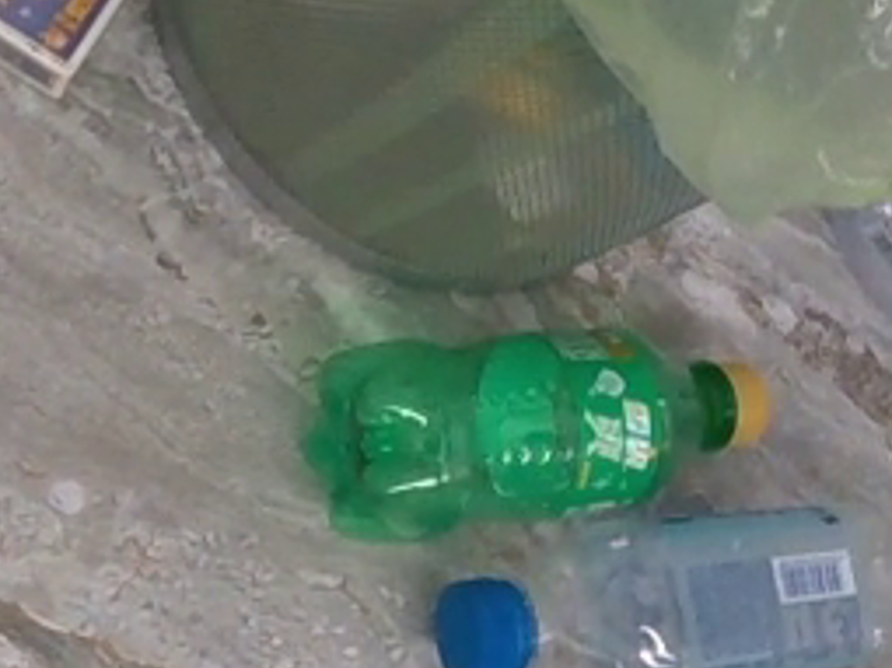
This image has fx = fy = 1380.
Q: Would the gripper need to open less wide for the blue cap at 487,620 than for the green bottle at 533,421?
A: yes
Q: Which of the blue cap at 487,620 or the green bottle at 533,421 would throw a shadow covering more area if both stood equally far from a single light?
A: the green bottle
